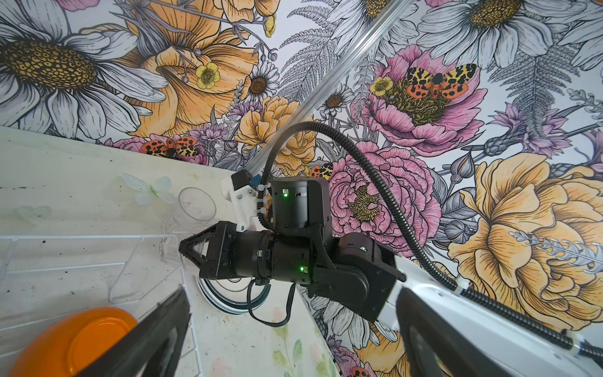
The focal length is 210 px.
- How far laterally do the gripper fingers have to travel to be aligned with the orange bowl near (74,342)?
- 22.6cm to the left
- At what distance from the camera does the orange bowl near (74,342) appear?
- 22.0cm
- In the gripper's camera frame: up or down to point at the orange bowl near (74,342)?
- Down
